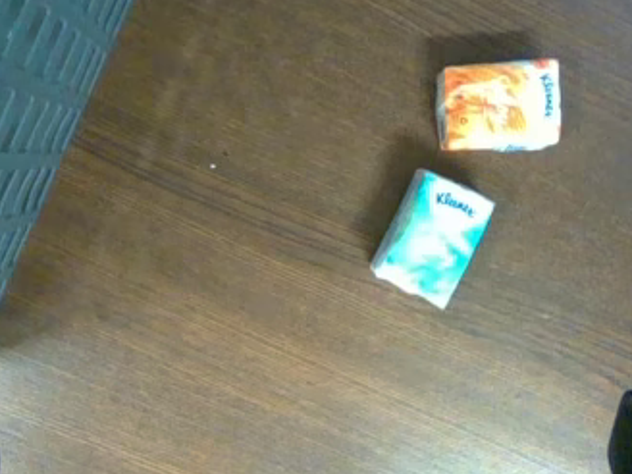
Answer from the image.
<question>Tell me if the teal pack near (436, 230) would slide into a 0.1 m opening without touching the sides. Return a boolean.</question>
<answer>true</answer>
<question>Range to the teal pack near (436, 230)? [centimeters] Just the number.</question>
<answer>39.2</answer>
